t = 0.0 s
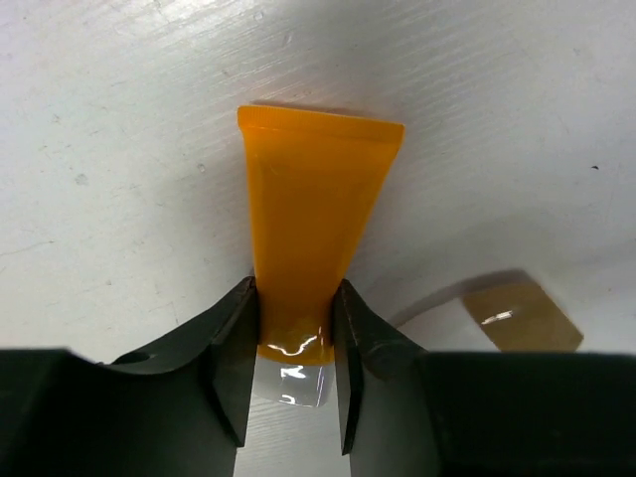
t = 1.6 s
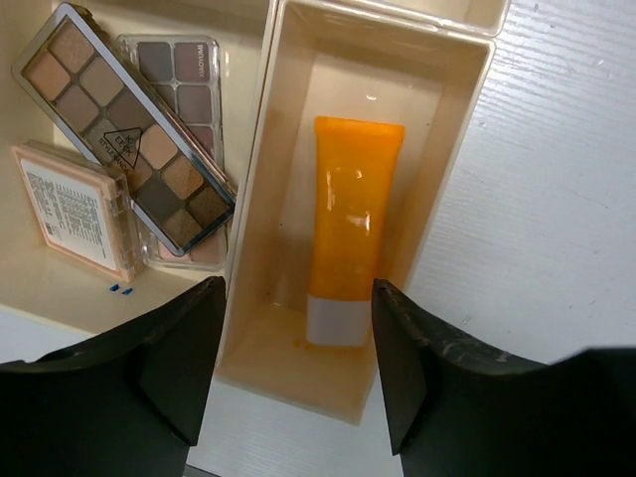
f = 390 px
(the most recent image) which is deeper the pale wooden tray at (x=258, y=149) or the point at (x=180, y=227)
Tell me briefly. The more distant is the point at (x=180, y=227).
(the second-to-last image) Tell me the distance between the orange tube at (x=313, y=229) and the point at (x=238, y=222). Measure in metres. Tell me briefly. It comes to 0.029 m.
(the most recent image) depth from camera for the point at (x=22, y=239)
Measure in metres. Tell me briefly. About 0.234 m from the camera.
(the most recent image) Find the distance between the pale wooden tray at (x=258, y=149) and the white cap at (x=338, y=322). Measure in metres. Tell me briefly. Around 0.100 m, point to point.
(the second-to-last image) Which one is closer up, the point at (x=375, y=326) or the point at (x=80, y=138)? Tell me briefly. The point at (x=375, y=326) is the nearer one.
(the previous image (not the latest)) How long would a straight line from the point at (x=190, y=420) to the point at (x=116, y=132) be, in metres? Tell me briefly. They're about 0.090 m apart.
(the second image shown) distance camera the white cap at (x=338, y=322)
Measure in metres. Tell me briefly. That's 0.204 m.
